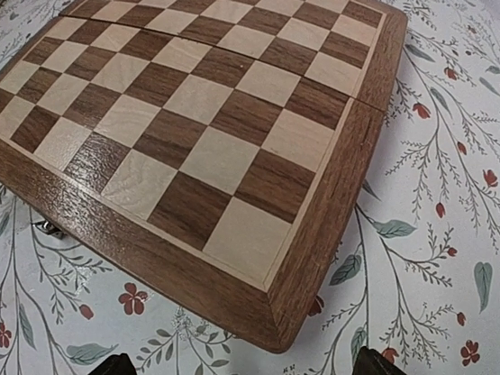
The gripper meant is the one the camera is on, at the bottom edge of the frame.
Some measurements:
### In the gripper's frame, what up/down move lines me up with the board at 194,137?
up by 5.7cm

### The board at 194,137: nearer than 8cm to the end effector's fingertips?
nope

